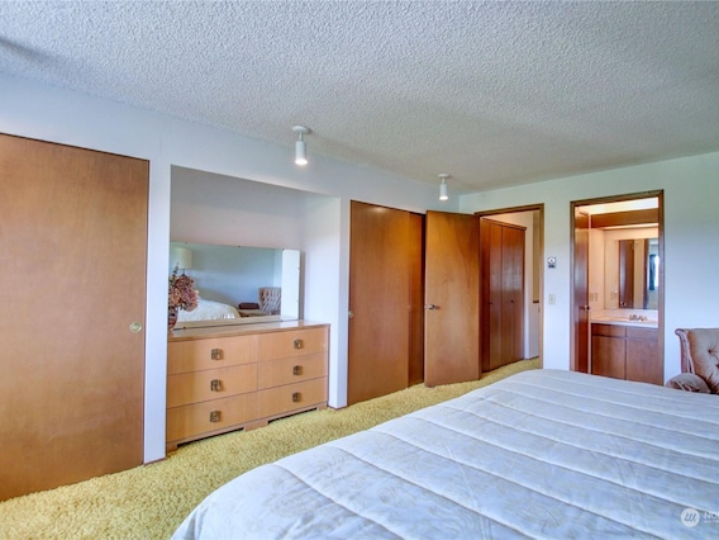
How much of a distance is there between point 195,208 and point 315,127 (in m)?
1.26

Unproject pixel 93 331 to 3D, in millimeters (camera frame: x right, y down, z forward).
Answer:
(-1586, 367, 2312)

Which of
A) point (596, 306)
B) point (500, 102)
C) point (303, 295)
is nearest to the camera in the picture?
point (500, 102)

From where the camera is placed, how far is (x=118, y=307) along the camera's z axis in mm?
2388

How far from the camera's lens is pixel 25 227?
2.13m

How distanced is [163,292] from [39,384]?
79cm

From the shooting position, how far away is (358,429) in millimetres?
3071

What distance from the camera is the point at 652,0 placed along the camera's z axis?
4.70ft

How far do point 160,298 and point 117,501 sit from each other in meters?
1.15

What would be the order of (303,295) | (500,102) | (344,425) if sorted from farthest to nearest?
(303,295) > (344,425) > (500,102)

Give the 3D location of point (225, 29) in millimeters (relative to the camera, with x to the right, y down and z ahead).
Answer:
(-586, -1056, 1691)

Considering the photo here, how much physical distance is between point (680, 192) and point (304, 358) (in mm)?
3603

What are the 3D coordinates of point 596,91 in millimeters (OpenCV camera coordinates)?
(1358, -1015, 2135)

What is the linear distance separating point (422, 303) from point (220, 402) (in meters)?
2.46

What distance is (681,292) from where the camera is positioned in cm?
320

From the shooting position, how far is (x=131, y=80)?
2.14 m

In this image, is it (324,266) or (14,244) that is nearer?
(14,244)

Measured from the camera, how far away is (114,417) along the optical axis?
237cm

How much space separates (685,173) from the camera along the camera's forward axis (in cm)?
322

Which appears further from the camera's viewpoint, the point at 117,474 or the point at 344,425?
the point at 344,425

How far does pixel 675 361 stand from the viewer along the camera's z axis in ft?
10.5

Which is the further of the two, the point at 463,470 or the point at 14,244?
the point at 14,244

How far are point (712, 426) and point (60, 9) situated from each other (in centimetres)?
312
